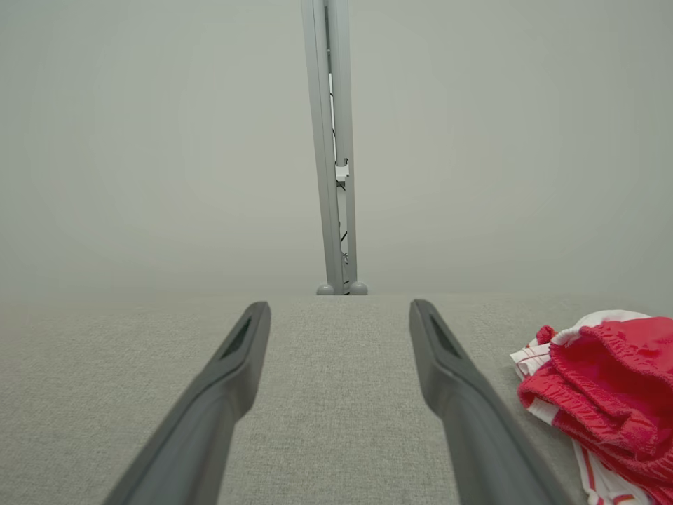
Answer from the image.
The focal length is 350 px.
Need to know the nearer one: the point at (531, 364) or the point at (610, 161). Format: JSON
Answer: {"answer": "point at (531, 364)"}
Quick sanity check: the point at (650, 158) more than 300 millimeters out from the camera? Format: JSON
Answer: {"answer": true}
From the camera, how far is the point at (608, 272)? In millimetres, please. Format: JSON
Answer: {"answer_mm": 676}
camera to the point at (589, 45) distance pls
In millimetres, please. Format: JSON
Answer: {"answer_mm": 550}
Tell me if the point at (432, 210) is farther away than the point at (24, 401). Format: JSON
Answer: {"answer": true}
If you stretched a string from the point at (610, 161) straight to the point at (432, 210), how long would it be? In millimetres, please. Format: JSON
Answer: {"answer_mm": 310}
